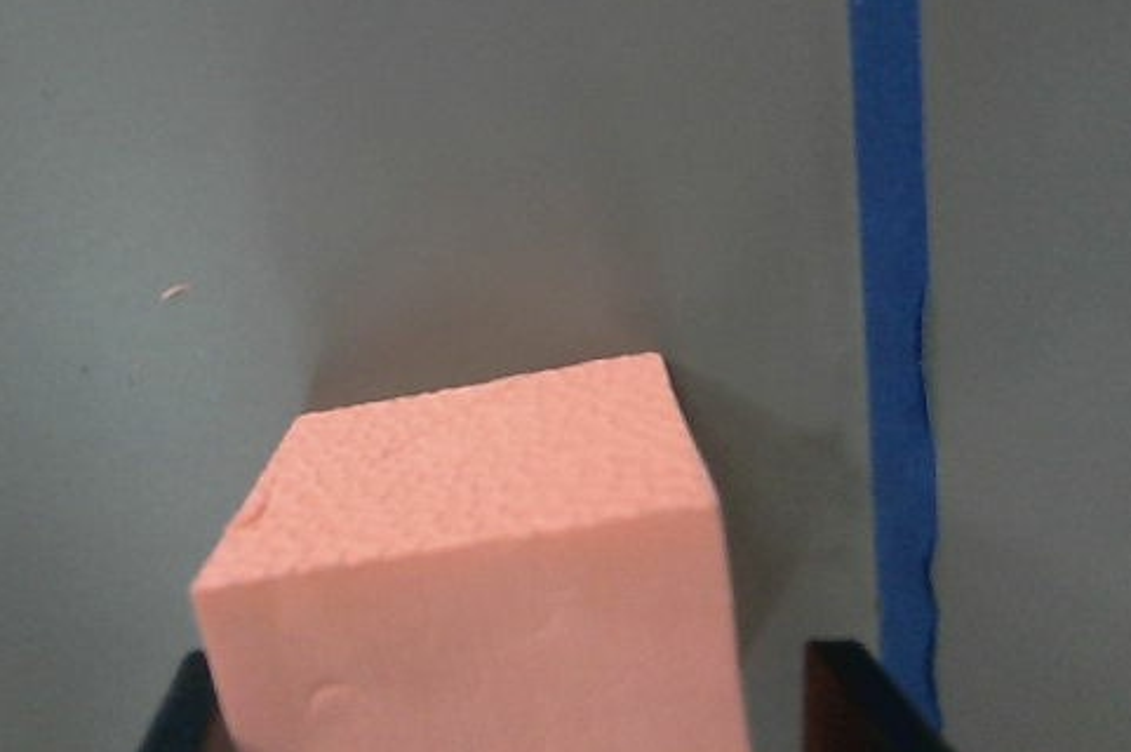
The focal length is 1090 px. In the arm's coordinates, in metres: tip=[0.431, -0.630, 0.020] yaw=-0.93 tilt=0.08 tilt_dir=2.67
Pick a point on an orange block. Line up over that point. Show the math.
Orange block: at (492, 645)
Where the gripper would land: (518, 685)
Error right in the image ≈ -0.002 m
Error up in the image ≈ 0.025 m
Image right, in the arm's axes = (cos(yaw), sin(yaw)) = (cos(-0.93), sin(-0.93)) = (0.598, -0.802)
Image up, in the arm's axes = (-sin(yaw), cos(yaw)) = (0.802, 0.598)
Move = error right · image right + error up · image up = -0.002 · (0.598, -0.802) + 0.025 · (0.802, 0.598) = (0.019, 0.017) m
Goal = tip + move = (0.431, -0.630) + (0.019, 0.017) = (0.450, -0.613) m
Distance to move = √(0.019² + 0.017²) = 0.025 m
Lined up before moving (within 0.02 m)? 0.025 ≥ 0.02, so no
